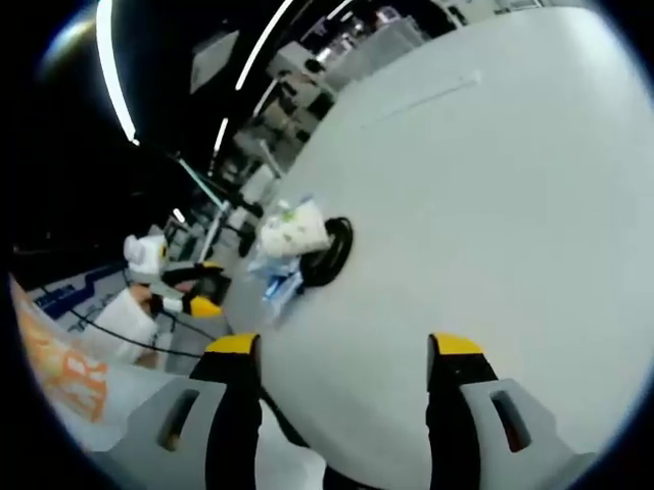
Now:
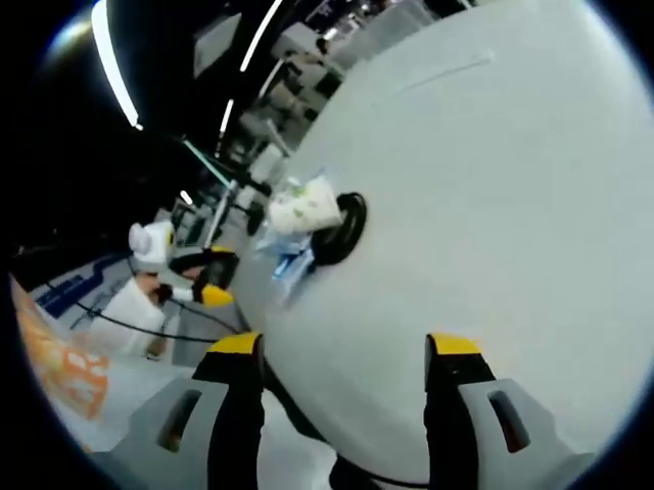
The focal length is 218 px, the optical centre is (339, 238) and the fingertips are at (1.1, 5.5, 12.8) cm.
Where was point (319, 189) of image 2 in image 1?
[308, 214]
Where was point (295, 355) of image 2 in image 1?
[285, 372]
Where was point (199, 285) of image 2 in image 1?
[189, 296]
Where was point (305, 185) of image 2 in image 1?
[295, 210]
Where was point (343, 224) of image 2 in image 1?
[331, 248]
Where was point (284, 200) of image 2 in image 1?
[275, 225]
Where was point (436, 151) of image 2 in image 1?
[421, 175]
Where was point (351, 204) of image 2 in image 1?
[338, 229]
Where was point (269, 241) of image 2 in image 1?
[260, 263]
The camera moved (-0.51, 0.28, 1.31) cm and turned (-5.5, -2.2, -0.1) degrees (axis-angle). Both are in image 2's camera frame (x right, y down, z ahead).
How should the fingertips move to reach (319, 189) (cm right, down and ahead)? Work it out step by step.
In image 1: (308, 214)
Lens distortion: small
Without the rotation = (308, 214) rotated by (5.5, 2.2, 0.1) degrees = (316, 193)
Shift in y = 193 − 189 = 4 px, too small to triangulate
Estimated depth ≈ 25.9 cm
Right of the camera ≈ -2.4 cm
Down from the camera ≈ -6.0 cm
From the fingertips = (right, down, depth) − fingertips = (-2.4, -6.0, 25.9) − (1.1, 5.5, 12.8) = (-3.5, -11.5, 13.1) cm
If I closed now, would that point be between the fingertips? no
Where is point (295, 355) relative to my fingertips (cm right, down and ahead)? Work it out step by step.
In image 1: (285, 372)
Lens distortion: too large to triangulate
Estimated depth ≈ 25.5 cm
Right of the camera ≈ -5.7 cm
Down from the camera ≈ 15.5 cm
From the fingertips = (right, down, depth) − fingertips = (-5.7, 15.5, 25.5) − (1.1, 5.5, 12.8) = (-6.8, 10.0, 12.7) cm
If I closed now, would that point be between the fingertips? no
